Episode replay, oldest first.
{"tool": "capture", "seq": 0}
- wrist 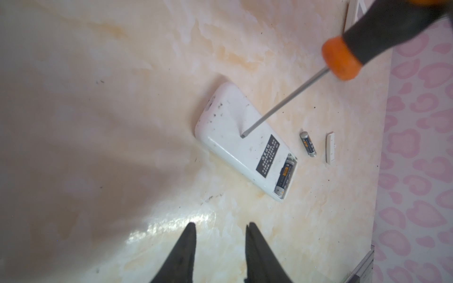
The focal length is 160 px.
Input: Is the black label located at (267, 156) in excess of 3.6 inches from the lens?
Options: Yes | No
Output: Yes
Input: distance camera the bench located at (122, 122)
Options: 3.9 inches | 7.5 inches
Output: 3.9 inches
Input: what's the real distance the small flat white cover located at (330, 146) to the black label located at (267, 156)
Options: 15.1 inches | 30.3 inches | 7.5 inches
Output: 7.5 inches
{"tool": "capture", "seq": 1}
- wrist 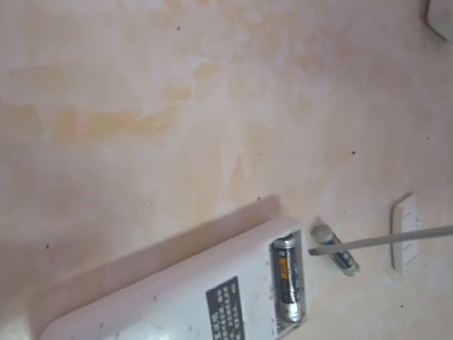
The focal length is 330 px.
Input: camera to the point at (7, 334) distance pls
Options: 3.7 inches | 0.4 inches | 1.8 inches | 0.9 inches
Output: 3.7 inches
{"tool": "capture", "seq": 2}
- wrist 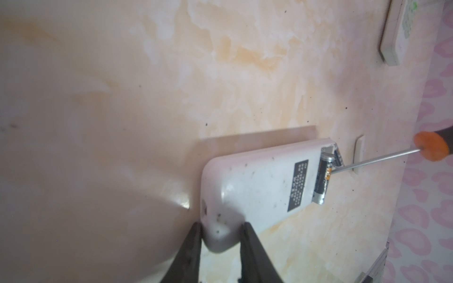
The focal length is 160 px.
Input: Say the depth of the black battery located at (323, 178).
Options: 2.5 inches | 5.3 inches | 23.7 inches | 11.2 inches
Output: 5.3 inches
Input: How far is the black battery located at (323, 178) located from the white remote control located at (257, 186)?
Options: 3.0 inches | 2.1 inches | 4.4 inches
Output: 3.0 inches
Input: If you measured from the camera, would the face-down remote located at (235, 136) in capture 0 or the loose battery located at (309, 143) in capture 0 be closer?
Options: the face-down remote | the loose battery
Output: the face-down remote
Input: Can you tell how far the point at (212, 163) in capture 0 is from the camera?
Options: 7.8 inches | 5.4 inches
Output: 5.4 inches
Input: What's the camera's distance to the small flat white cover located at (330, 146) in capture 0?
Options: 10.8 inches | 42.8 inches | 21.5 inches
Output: 10.8 inches
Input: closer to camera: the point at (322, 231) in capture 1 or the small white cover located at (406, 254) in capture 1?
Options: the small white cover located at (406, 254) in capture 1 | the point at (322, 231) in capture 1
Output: the point at (322, 231) in capture 1
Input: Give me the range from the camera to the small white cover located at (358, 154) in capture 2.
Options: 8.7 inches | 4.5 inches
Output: 8.7 inches
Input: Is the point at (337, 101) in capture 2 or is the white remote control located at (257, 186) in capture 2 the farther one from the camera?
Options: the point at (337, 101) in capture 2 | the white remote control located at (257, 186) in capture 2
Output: the point at (337, 101) in capture 2
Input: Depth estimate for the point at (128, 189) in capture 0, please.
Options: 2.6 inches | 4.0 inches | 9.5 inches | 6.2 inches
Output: 4.0 inches
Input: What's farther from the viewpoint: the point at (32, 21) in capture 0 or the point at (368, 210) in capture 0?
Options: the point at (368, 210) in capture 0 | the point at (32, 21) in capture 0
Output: the point at (368, 210) in capture 0
